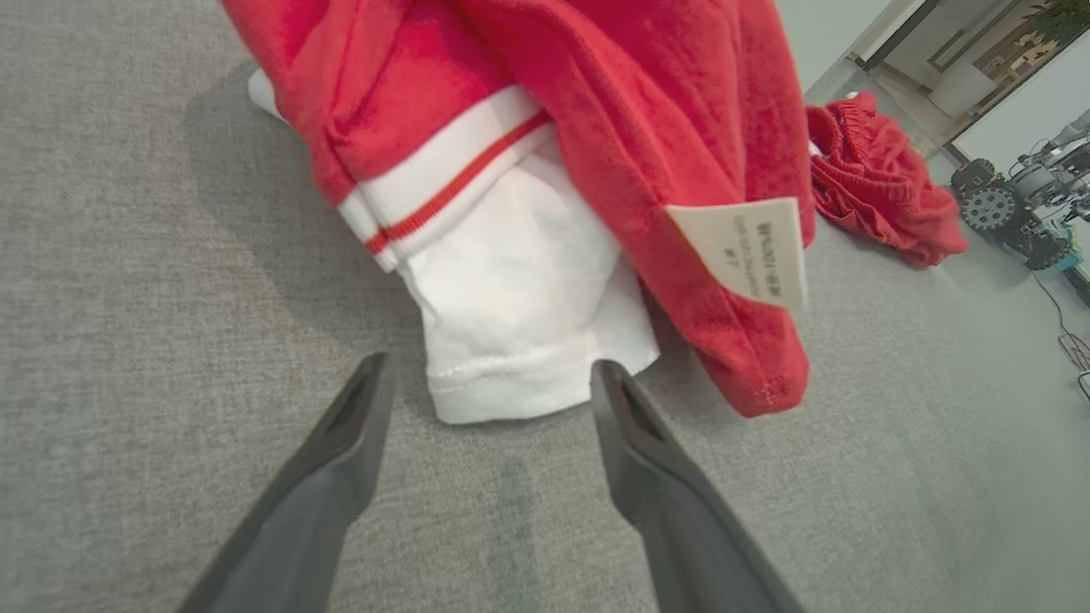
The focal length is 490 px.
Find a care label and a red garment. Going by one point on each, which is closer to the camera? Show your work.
Care label: at (744, 235), depth ≈ 10.2 cm
Red garment: at (878, 198), depth ≈ 30.5 cm
Compare the depths: 10.2 < 30.5
Closer to the camera: care label
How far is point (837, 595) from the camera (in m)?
0.16
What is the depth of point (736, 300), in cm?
13.2
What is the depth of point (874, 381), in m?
0.23
